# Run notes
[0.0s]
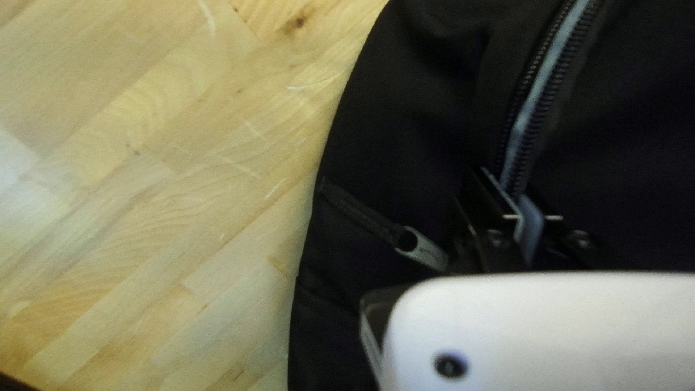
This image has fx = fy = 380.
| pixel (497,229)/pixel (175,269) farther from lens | pixel (175,269) |
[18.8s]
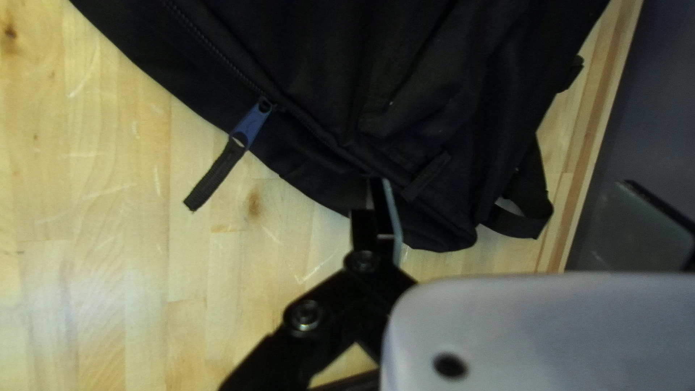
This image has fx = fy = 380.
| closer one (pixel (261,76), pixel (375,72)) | pixel (261,76) |
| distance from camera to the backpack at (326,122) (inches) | 9.8 |
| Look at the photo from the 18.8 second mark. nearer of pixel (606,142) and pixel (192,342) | pixel (192,342) |
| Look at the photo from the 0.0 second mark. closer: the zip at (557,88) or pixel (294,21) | zip at (557,88) |
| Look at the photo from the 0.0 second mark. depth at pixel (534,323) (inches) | 2.8 |
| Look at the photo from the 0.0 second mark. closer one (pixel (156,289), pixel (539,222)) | pixel (539,222) |
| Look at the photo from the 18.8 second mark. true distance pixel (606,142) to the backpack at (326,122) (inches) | 23.7 |
